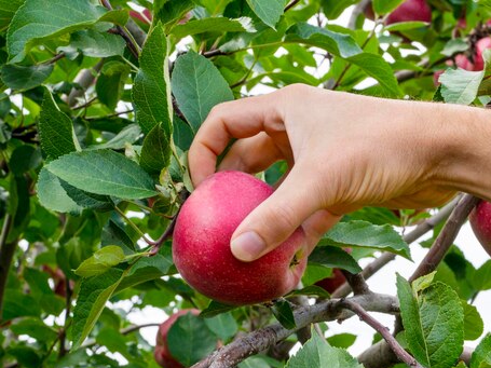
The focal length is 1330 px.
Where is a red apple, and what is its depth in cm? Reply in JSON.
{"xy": [216, 236], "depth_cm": 73.2}
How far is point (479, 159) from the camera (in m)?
0.748
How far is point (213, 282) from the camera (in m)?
0.746
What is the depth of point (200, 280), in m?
0.748
